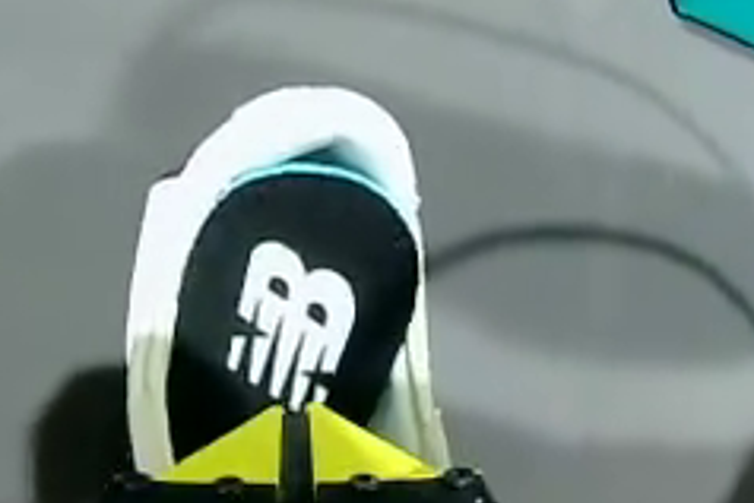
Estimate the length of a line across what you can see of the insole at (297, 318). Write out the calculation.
Physical size: about 5.8 cm
Edge pixels: (177, 302), (403, 333)
Apparent size = sqrt((403 - 177)^2 + (333 - 302)^2) = 228 px
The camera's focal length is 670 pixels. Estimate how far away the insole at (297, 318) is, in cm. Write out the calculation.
Distance = focal length * physical size / apparent size = 670 * 5.8 / 228 = 17.0 cm
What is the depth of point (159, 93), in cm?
27.3
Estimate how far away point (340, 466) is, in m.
0.09
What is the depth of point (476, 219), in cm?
28.9
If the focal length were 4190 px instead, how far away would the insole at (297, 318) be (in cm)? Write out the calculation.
Distance = focal length * physical size / apparent size = 4190 * 5.8 / 228 = 106.6 cm
